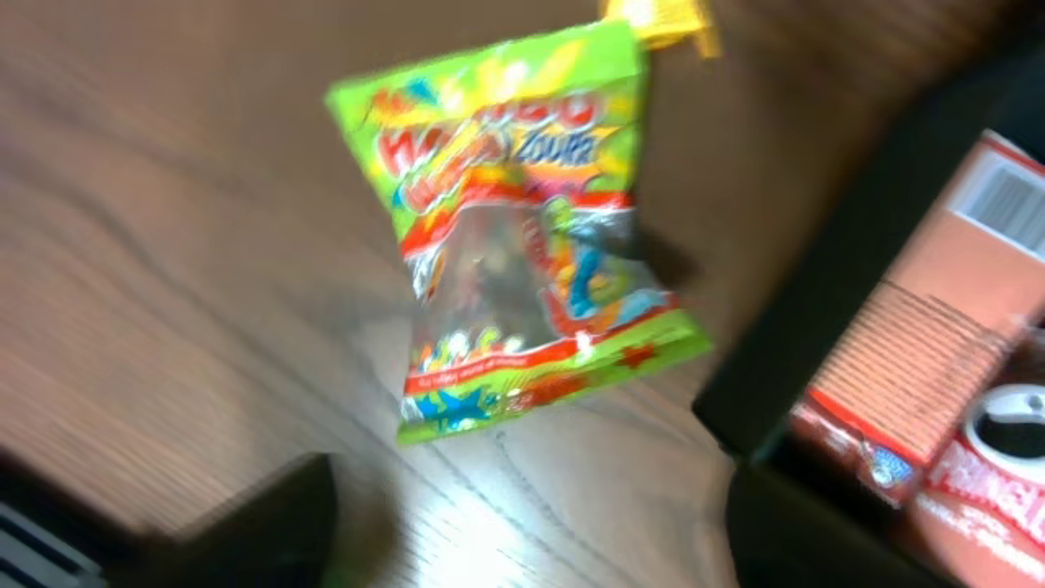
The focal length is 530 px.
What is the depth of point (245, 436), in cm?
28.4
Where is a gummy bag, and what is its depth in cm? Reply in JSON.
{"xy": [492, 131], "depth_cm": 24.1}
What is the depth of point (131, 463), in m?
0.29
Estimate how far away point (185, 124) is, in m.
0.28
